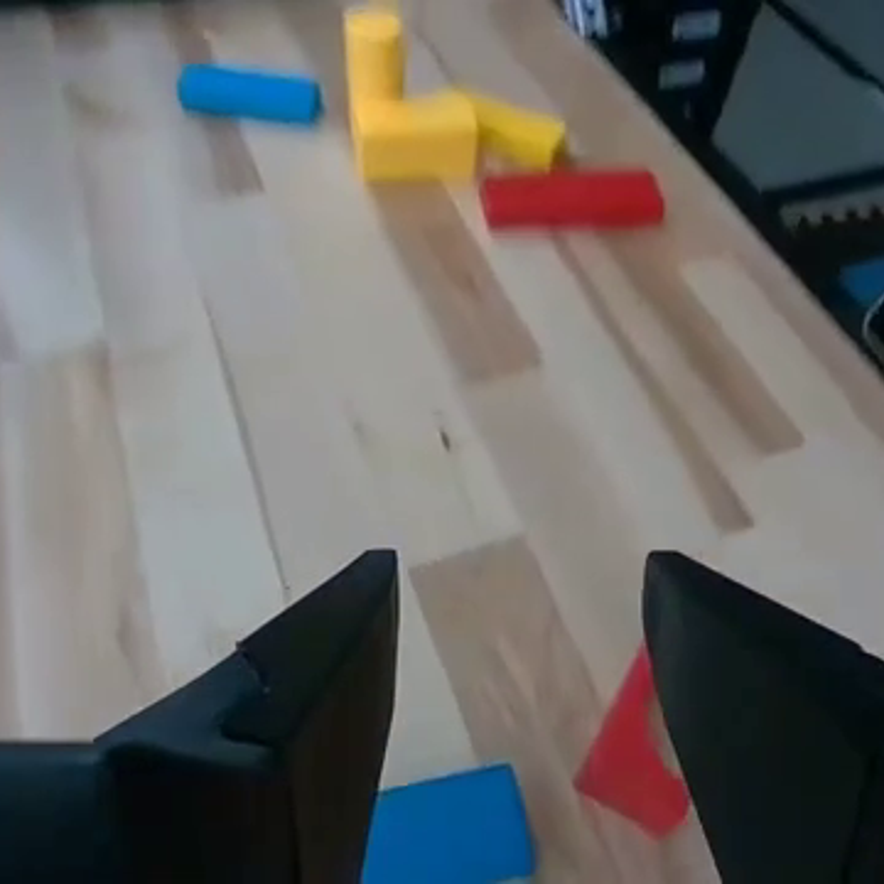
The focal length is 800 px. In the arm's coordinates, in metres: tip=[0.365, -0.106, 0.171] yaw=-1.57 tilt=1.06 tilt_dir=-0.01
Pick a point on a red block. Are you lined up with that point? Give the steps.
Red block: at (607, 197)
Where the gripper would land, going straight down: (487, 862)
Gap right in the image ~ 0.068 m
Gap up in the image ~ 0.297 m
Image right, in the arm's axes = (cos(yaw), sin(yaw)) = (cos(-1.57), sin(-1.57)) = (0.001, -1.000)
Image up, in the arm's axes = (-sin(yaw), cos(yaw)) = (1.000, 0.001)
Move = gap right * image right + gap up * image up = 0.068 * (0.001, -1.000) + 0.297 * (1.000, 0.001) = (0.297, -0.068) m
New position = tip + move = (0.365, -0.106) + (0.297, -0.068) = (0.662, -0.174) m
Distance to move = sqrt(0.297**2 + (-0.068)**2) = 0.305 m
Lined up (within 0.02 m)? 0.305 >= 0.02, so no
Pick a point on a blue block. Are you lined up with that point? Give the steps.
Blue block: at (219, 89)
Where the gripper would land, going straight down: (487, 862)
Gap right in the image ~ -0.136 m
Gap up in the image ~ 0.372 m
Image right, in the arm's axes = (cos(yaw), sin(yaw)) = (cos(-1.57), sin(-1.57)) = (0.001, -1.000)
Image up, in the arm's axes = (-sin(yaw), cos(yaw)) = (1.000, 0.001)
Move = gap right * image right + gap up * image up = -0.136 * (0.001, -1.000) + 0.372 * (1.000, 0.001) = (0.372, 0.136) m
New position = tip + move = (0.365, -0.106) + (0.372, 0.136) = (0.737, 0.030) m
Distance to move = sqrt(0.372**2 + 0.136**2) = 0.396 m
Lined up (within 0.02 m)? 0.396 >= 0.02, so no
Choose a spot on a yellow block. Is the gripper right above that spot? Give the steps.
Yellow block: at (416, 136)
Where the gripper would land, going straight down: (487, 862)
Gap right in the image ~ -0.028 m
Gap up in the image ~ 0.322 m
Image right, in the arm's axes = (cos(yaw), sin(yaw)) = (cos(-1.57), sin(-1.57)) = (0.001, -1.000)
Image up, in the arm's axes = (-sin(yaw), cos(yaw)) = (1.000, 0.001)
Move = gap right * image right + gap up * image up = -0.028 * (0.001, -1.000) + 0.322 * (1.000, 0.001) = (0.322, 0.028) m
New position = tip + move = (0.365, -0.106) + (0.322, 0.028) = (0.687, -0.078) m
Distance to move = sqrt(0.322**2 + 0.028**2) = 0.323 m
Lined up (within 0.02 m)? 0.323 >= 0.02, so no
